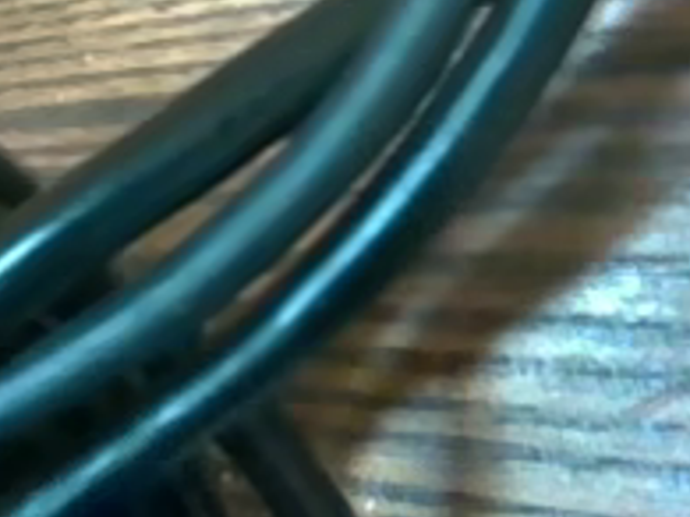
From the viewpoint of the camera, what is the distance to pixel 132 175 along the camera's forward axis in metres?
0.079

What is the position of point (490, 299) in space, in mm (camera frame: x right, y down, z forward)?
(12, 4, 102)

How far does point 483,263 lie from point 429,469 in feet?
0.061

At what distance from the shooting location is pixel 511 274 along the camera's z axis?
101 mm

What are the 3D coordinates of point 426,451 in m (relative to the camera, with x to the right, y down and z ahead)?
(0.007, 0.017, 0.104)

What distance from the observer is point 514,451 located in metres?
0.102

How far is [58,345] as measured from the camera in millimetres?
75

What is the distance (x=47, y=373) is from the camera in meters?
0.075

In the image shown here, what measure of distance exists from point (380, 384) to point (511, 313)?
1.3 cm

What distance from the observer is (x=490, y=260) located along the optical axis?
10.2 centimetres

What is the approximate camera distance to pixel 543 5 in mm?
80

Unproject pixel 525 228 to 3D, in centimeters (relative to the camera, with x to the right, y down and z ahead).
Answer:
(1.4, -0.2, 10.1)

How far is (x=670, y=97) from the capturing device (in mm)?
96

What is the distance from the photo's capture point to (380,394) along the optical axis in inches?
4.17

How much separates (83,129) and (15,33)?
0.045 feet
